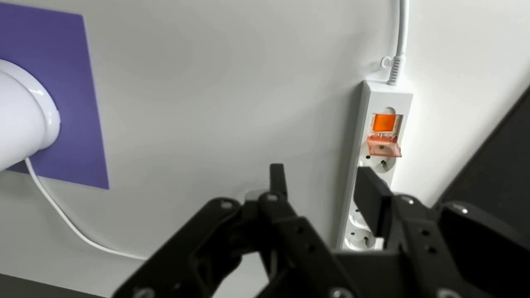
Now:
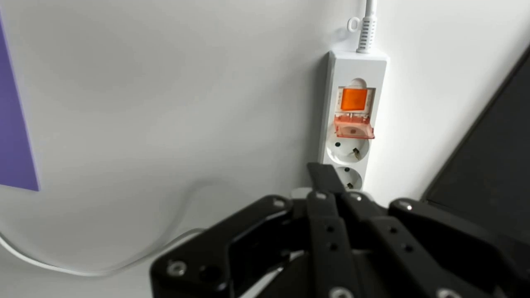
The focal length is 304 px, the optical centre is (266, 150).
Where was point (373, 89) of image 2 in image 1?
[401, 115]
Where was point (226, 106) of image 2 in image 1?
[272, 122]
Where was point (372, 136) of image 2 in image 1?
[400, 155]
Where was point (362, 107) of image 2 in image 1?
[390, 129]
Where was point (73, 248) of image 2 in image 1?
[133, 236]
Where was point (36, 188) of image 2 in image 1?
[107, 187]
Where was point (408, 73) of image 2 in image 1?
[430, 99]
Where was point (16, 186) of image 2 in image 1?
[89, 183]
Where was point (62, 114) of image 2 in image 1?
[133, 126]
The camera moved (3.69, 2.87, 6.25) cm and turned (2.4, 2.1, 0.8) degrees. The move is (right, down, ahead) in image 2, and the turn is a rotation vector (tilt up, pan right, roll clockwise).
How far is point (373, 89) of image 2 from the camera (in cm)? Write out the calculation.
Same point in image 1: (401, 115)
Lens distortion: small
Without the rotation = (401, 115) rotated by (-2.4, -2.1, -0.8) degrees = (387, 127)
Shift in y = 127 - 89 = 38 px
Pixels from centre = 127 - 150 = -23 px
Depth = (focal length * move down - pixels from centre * move ahead) / shift = (304 * 2.87 - (-23) * 6.25) / 38 = (872.48 - (-143.75)) / 38 = 1016.23 / 38 = 26.7 cm
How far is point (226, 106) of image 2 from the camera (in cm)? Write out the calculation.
Same point in image 1: (272, 122)
Lens distortion: small
Without the rotation = (272, 122) rotated by (-2.4, -2.1, -0.8) degrees = (261, 135)
Shift in x = 261 - 226 = 35 px
Pixels from centre = 261 - 266 = -5 px
Depth = (focal length * move right - pixels from centre * move ahead) / shift = (304 * 3.69 - (-5) * 6.25) / 35 = (1121.76 - (-31.25)) / 35 = 1153.01 / 35 = 32.9 cm
